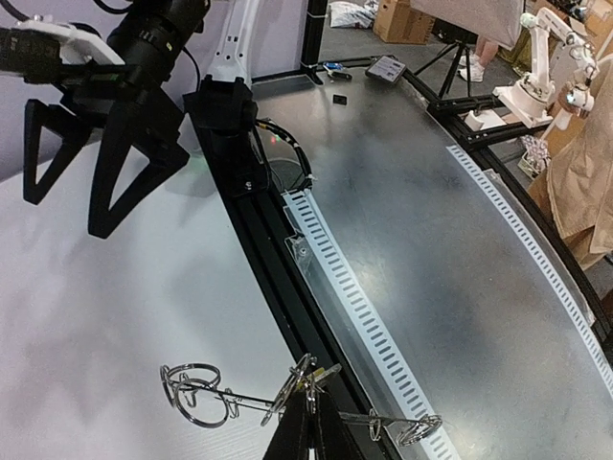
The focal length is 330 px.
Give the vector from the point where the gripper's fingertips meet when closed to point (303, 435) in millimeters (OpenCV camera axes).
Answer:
(-2, -4, -22)

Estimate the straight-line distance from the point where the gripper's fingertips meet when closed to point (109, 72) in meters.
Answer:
0.20

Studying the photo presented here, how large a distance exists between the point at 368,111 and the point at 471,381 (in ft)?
1.80

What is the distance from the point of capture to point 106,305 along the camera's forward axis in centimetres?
39.3

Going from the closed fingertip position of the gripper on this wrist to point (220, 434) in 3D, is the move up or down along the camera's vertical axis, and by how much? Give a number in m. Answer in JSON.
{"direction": "down", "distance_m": 0.184}

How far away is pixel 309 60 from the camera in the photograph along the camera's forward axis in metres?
0.69

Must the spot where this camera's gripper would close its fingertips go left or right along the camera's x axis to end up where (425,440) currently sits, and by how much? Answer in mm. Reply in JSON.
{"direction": "right", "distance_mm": 158}

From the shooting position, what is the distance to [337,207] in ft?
1.69

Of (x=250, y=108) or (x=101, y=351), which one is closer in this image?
(x=101, y=351)

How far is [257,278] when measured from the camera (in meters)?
0.44

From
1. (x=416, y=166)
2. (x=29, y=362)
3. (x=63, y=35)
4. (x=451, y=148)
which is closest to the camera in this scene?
(x=63, y=35)

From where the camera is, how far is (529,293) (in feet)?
1.52

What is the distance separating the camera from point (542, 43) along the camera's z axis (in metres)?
0.57

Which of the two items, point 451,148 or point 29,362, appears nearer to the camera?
point 29,362

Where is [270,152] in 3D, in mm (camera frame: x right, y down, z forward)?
(-51, -138, 565)

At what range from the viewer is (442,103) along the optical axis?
2.258 ft

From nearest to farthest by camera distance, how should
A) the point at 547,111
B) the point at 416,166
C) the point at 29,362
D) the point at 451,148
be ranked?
the point at 29,362 → the point at 416,166 → the point at 451,148 → the point at 547,111

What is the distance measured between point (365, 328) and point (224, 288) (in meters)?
0.19

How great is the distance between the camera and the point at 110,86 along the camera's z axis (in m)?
0.16

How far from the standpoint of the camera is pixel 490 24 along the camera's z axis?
1.12 meters

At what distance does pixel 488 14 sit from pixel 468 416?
1547mm

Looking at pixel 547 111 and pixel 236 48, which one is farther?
pixel 547 111

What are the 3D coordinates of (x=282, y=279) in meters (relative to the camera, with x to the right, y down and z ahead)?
(-0.024, 0.065, 0.444)

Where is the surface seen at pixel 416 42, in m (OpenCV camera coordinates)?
(1.122, -1.813, 2.668)

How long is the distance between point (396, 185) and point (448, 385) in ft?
1.11

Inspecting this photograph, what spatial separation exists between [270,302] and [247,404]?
0.14m

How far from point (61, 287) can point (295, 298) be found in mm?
349
